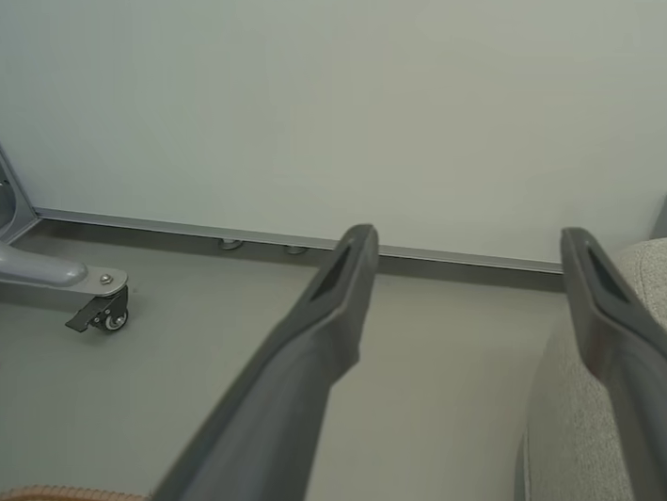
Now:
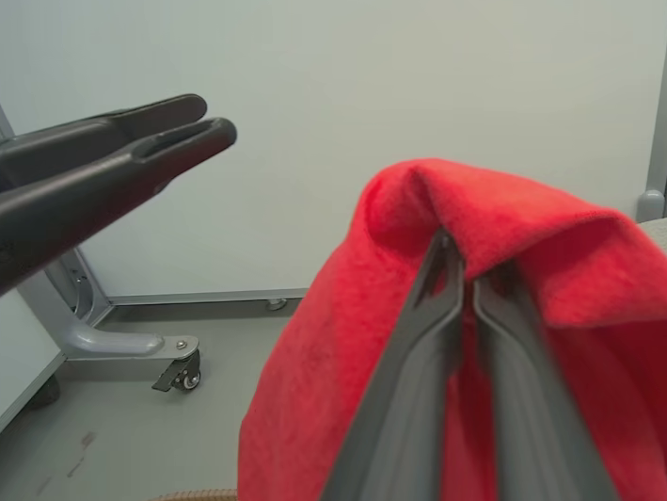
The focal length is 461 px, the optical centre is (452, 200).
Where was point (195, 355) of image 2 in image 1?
[121, 293]
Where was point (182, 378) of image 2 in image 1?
[103, 317]
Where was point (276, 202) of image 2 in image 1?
[235, 127]
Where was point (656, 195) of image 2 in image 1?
out of view
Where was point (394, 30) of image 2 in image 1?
out of view
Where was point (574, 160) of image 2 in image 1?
[603, 134]
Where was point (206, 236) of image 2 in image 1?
[149, 156]
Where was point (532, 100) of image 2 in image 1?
[568, 51]
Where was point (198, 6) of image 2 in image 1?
out of view
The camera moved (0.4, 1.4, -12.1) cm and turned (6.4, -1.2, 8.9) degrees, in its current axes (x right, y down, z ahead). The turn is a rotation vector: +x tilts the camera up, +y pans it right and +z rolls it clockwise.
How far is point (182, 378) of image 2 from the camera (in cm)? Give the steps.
Match in image 1: (103, 317)
Lens distortion: too large to triangulate
Depth ≈ 69.1 cm
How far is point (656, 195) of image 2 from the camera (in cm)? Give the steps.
Match in image 1: out of view, so can't triangulate
Depth ≈ 69.1 cm
